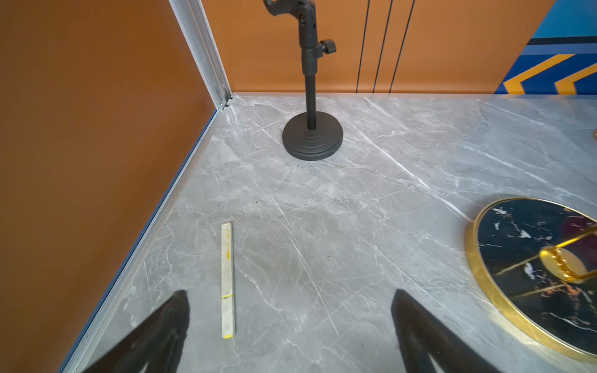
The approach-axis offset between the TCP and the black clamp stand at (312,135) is 301 mm.
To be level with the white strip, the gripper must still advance 121 mm.
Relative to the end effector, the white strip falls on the left.
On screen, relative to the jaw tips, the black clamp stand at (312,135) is higher.
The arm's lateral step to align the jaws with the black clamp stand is 41 mm to the right.
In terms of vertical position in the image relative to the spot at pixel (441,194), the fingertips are further down.
